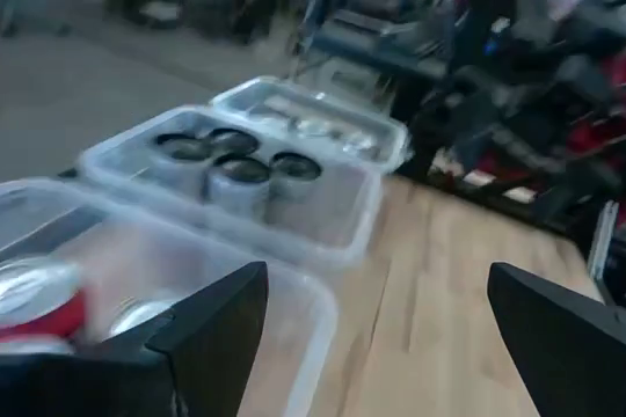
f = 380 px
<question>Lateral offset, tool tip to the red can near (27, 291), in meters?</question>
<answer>0.206m left</answer>
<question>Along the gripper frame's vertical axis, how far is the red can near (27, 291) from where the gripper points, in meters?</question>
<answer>0.068m down</answer>
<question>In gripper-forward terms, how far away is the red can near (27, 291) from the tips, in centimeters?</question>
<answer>10.0cm</answer>
